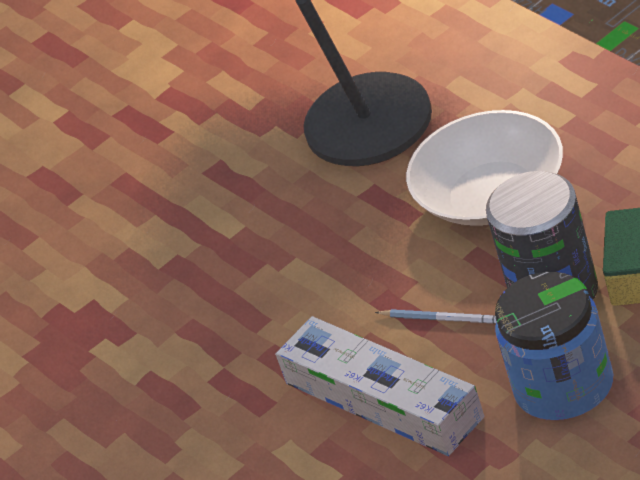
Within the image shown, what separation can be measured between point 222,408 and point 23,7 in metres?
0.641

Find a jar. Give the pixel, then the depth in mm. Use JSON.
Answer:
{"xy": [553, 346], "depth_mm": 2356}

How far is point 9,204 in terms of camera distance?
2.780 metres

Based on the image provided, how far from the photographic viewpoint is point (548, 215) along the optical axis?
242.7 cm

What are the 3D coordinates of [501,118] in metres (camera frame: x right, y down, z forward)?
(0.159, -0.106, 2.650)

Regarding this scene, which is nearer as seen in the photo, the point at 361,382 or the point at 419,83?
the point at 361,382

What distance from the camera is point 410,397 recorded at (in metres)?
2.419

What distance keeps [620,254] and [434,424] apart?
0.221 metres

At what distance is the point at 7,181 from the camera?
2.805m

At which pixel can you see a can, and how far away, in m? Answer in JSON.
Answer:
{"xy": [540, 229], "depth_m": 2.422}

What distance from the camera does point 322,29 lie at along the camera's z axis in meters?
2.597

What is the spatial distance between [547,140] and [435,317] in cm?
20.4

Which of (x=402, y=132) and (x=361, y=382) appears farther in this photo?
(x=402, y=132)

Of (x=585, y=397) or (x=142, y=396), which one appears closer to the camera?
(x=585, y=397)

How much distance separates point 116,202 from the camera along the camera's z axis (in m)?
2.745

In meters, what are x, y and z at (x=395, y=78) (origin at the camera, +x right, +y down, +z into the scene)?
(0.068, -0.147, 2.746)

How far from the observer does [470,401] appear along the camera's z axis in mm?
2414

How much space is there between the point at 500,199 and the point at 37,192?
52.2cm

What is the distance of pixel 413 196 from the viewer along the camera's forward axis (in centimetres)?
259.7
